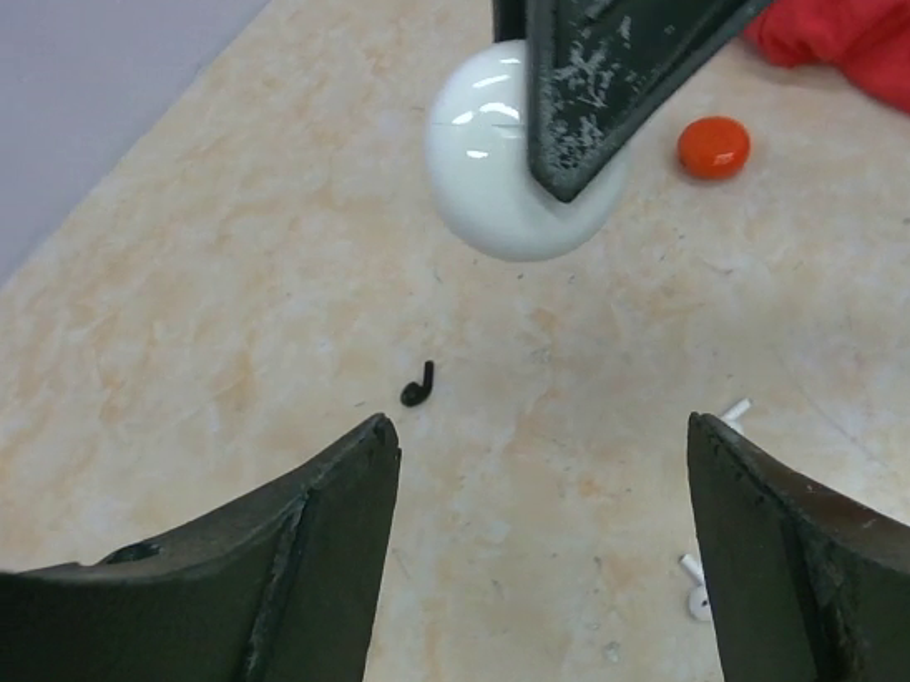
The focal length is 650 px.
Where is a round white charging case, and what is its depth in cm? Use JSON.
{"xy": [492, 203], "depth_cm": 14.0}
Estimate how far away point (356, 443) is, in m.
0.124
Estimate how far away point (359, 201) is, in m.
0.491
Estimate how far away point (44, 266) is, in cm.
51.2
